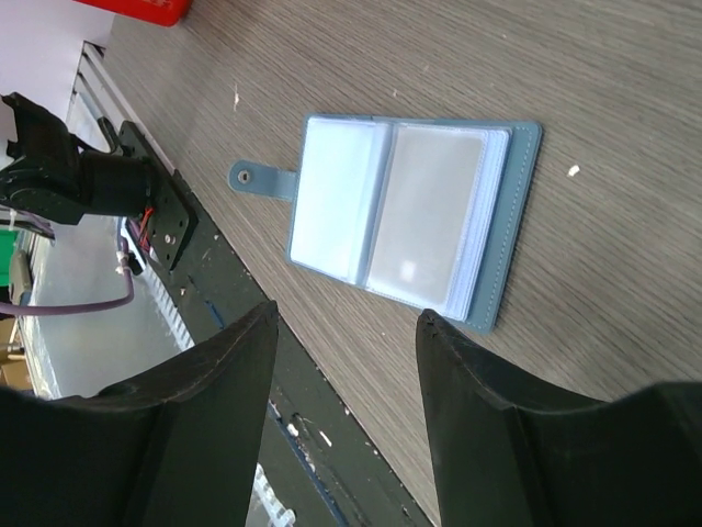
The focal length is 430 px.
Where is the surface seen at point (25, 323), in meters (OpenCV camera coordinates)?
(-0.627, 0.116, 0.815)

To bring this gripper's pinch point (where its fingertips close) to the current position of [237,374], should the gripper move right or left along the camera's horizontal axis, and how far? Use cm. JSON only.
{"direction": "left", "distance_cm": 2.4}

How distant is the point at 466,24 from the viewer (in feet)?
0.732

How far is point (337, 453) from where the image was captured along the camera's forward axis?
0.284 m

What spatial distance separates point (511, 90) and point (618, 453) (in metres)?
0.202

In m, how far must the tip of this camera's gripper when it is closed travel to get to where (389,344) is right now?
0.114

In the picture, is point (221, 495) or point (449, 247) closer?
point (221, 495)

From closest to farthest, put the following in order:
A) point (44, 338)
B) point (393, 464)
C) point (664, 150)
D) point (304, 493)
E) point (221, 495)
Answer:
point (221, 495) < point (664, 150) < point (393, 464) < point (304, 493) < point (44, 338)

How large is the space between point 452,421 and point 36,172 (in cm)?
38.8

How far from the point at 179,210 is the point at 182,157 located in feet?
0.183

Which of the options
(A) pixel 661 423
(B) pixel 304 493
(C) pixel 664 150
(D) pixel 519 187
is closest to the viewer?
(A) pixel 661 423

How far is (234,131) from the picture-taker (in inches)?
14.26

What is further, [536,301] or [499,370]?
[536,301]

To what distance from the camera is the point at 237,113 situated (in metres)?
0.359

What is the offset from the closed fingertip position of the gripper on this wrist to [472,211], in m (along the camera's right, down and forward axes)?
(0.062, -0.043, 0.062)

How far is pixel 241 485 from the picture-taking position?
10.4cm

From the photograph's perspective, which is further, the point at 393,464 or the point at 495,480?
the point at 393,464

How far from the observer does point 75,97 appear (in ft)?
2.077

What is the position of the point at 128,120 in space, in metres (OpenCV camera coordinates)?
(-0.265, -0.169, 0.505)

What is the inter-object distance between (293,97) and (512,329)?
222 millimetres

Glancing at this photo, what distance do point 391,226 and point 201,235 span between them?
0.223 meters

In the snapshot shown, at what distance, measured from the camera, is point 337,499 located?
0.929 ft

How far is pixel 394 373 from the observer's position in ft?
0.833

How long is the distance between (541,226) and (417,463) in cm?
14.7

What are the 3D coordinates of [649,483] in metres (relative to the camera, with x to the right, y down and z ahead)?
(0.027, 0.020, 0.038)

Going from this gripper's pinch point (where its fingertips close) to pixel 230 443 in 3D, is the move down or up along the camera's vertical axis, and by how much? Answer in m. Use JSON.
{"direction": "down", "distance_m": 0.021}

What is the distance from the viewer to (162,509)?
0.067 metres
